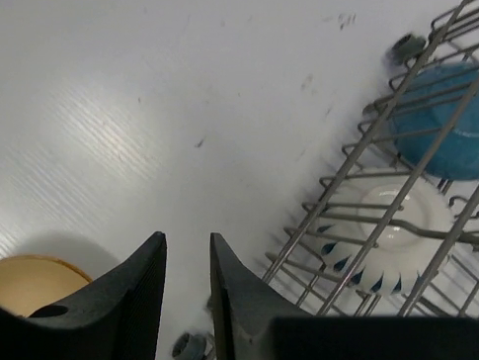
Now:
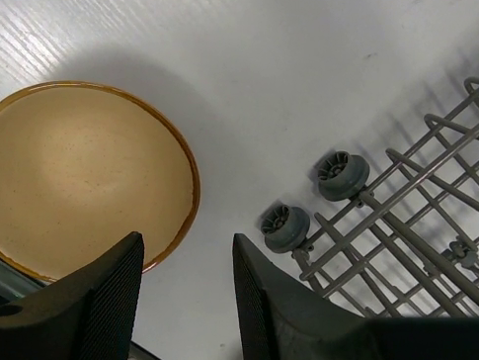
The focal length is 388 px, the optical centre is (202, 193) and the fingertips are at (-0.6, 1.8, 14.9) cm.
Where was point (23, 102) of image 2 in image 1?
out of view
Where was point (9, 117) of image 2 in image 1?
out of view
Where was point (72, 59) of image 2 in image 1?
[24, 243]
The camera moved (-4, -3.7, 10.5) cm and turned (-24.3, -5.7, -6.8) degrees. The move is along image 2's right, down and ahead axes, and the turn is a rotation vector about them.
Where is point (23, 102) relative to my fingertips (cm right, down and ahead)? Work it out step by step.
Same point in image 1: out of view, so can't triangulate
Depth by eye: about 17.6 cm
Right of the camera = (x - centre x) * depth / focal length = (23 - 202) * 17.6 / 388 = -8.1 cm
Down from the camera = (y - centre y) * depth / focal length = (102 - 193) * 17.6 / 388 = -4.1 cm
From the fingertips = (right, down, depth) - fingertips = (-8.1, -4.1, 17.6) - (-0.6, 1.8, 14.9) = (-7.5, -5.9, 2.7) cm
Between the fingers? no
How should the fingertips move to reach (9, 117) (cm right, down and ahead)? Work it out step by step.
Same point in image 1: out of view, so can't triangulate
Depth by eye: about 18.1 cm
Right of the camera = (x - centre x) * depth / focal length = (9 - 202) * 18.1 / 388 = -9.0 cm
Down from the camera = (y - centre y) * depth / focal length = (117 - 193) * 18.1 / 388 = -3.5 cm
From the fingertips = (right, down, depth) - fingertips = (-9.0, -3.5, 18.1) - (-0.6, 1.8, 14.9) = (-8.4, -5.3, 3.2) cm
Between the fingers? no
